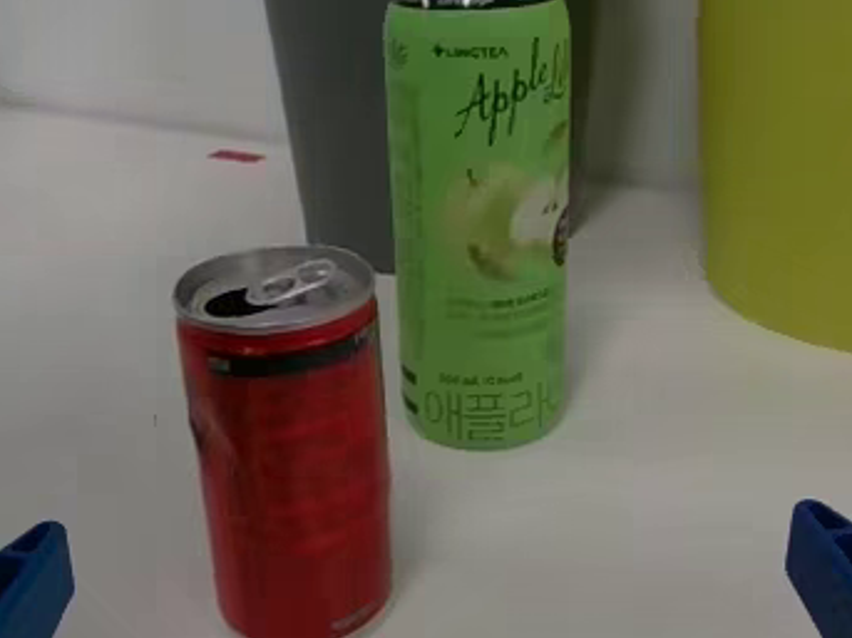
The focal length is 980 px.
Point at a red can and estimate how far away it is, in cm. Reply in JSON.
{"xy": [286, 448], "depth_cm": 24.3}
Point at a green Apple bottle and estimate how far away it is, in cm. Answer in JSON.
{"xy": [478, 184], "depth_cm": 32.0}
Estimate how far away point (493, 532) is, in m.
0.322
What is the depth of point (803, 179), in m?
0.410
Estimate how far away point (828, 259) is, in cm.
41.6
